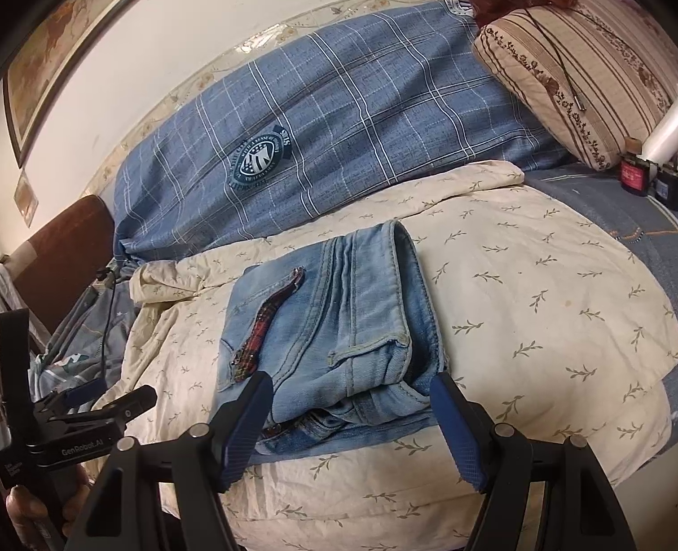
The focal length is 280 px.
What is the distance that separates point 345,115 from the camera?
0.481 meters

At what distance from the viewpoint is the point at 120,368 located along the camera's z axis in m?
0.402

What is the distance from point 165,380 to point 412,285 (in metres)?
0.370

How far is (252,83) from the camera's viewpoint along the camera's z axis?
0.492 metres

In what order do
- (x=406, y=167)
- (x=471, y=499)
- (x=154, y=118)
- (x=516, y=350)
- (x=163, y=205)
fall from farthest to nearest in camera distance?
(x=154, y=118) → (x=163, y=205) → (x=406, y=167) → (x=516, y=350) → (x=471, y=499)

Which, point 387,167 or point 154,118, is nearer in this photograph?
point 387,167

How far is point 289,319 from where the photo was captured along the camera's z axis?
221mm

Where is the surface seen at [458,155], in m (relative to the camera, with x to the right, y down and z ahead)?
(0.212, -0.222, 0.434)

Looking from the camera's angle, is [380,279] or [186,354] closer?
[380,279]

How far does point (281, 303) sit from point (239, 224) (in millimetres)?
384

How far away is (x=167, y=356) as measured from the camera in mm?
379

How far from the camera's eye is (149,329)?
19.13 inches

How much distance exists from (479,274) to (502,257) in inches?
1.43

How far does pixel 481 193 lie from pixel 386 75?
0.324 meters

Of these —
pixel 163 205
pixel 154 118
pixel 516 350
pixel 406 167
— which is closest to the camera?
pixel 516 350

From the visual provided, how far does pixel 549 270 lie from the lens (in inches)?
8.02

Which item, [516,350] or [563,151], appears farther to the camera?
[563,151]

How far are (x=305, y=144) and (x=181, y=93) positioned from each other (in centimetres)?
62.9

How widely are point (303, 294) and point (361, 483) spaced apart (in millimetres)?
161

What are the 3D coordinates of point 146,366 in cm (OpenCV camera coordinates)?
(-37.0, 16.3, 41.2)

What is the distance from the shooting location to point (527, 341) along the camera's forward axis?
6.72 inches

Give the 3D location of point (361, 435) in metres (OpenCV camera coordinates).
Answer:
(0.015, 0.113, 0.172)

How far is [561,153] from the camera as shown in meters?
0.399
